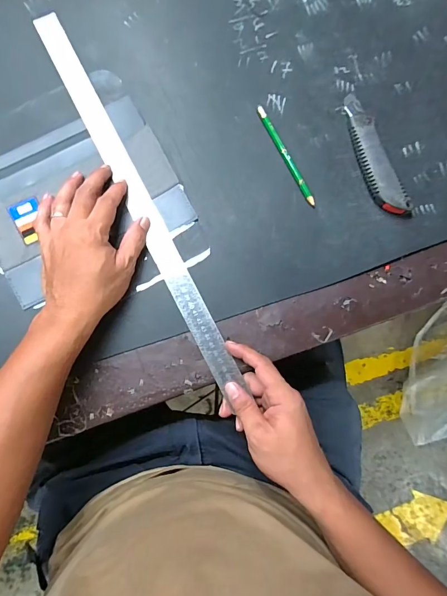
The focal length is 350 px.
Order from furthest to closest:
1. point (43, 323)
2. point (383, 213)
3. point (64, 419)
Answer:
point (383, 213), point (64, 419), point (43, 323)

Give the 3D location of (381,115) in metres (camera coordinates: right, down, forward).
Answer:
(0.195, -0.226, 0.438)

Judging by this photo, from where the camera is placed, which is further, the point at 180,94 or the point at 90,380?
the point at 180,94

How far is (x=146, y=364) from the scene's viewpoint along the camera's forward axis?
15.39 inches

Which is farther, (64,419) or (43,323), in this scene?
(64,419)

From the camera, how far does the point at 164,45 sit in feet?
1.43

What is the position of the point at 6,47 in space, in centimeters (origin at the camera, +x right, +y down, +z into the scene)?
(-26.0, -30.1, 42.5)

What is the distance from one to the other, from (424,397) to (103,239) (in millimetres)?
1209

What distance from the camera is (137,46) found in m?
0.43

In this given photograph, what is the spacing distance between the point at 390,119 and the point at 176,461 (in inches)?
19.75

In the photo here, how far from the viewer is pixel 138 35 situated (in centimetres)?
43.8

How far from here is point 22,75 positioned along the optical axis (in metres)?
0.42

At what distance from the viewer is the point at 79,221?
357 mm

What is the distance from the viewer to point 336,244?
1.348ft

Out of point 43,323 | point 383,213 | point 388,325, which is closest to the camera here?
point 43,323

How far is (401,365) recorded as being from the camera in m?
1.20

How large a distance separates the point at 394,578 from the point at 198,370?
0.26 meters

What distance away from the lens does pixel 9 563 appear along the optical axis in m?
0.49

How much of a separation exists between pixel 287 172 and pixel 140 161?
0.569 ft

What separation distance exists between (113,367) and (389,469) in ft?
3.68

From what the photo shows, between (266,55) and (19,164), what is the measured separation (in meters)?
0.33

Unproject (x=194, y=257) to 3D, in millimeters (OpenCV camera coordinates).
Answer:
(-33, -47, 403)

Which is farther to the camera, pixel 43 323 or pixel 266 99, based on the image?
pixel 266 99
